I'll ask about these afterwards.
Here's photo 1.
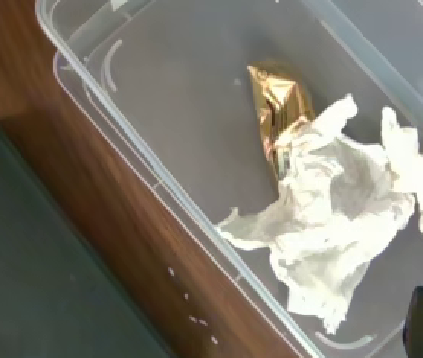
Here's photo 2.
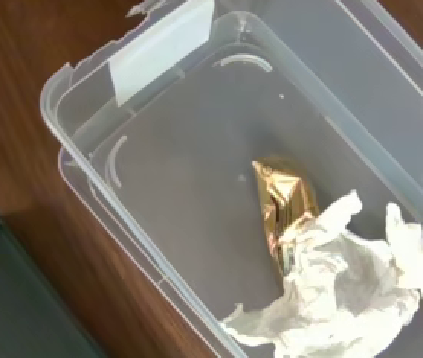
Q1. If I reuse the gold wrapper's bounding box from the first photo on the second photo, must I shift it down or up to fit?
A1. down

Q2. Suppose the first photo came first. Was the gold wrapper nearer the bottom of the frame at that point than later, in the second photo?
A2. no

